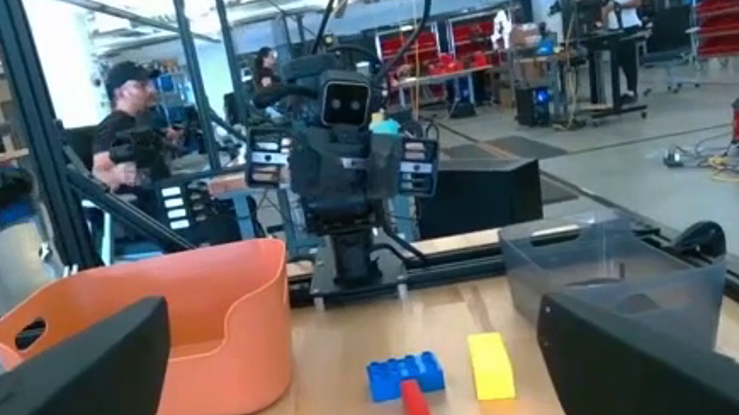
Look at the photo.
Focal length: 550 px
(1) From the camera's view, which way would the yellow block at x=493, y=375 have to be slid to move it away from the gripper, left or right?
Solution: right
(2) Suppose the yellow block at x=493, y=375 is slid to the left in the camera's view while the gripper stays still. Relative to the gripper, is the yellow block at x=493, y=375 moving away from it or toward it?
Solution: toward it
